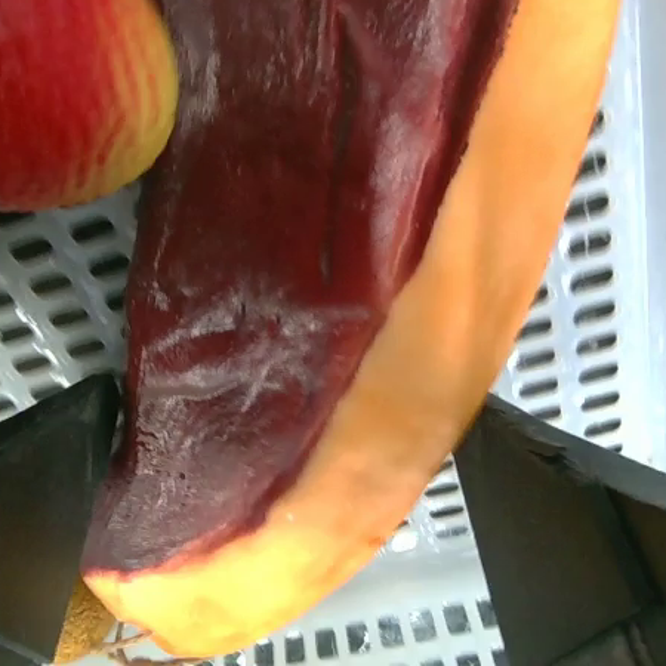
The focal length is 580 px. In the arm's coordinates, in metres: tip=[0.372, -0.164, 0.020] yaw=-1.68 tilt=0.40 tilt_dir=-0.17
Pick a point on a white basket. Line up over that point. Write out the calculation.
White basket: at (635, 351)
Going straight down, the gripper lands at: (280, 391)
Gap right in the image ≈ 0.093 m
Gap up in the image ≈ 0.010 m
Image right, in the arm's axes = (cos(yaw), sin(yaw)) = (cos(-1.68), sin(-1.68)) = (-0.109, -0.994)
Image up, in the arm's axes = (-sin(yaw), cos(yaw)) = (0.994, -0.109)
Move = gap right × image right + gap up × image up = 0.093 × (-0.109, -0.994) + 0.010 × (0.994, -0.109) = (0.000, -0.094) m
New position = tip + move = (0.372, -0.164) + (0.000, -0.094) = (0.372, -0.258) m
Length of the move = √(0.000² + (-0.094)²) = 0.094 m
Lined up already (within 0.02 m)? 0.094 ≥ 0.02, so no
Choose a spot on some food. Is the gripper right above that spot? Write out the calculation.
Food: at (46, 99)
Going straight down, the gripper lands at: (280, 391)
Gap right in the image ≈ -0.031 m
Gap up in the image ≈ 0.076 m
Image right, in the arm's axes = (cos(yaw), sin(yaw)) = (cos(-1.68), sin(-1.68)) = (-0.109, -0.994)
Image up, in the arm's axes = (-sin(yaw), cos(yaw)) = (0.994, -0.109)
Move = gap right × image right + gap up × image up = -0.031 × (-0.109, -0.994) + 0.076 × (0.994, -0.109) = (0.079, 0.023) m
New position = tip + move = (0.372, -0.164) + (0.079, 0.023) = (0.451, -0.141) m
Length of the move = √(0.079² + 0.023²) = 0.082 m
Lined up (within 0.02 m)? 0.082 ≥ 0.02, so no
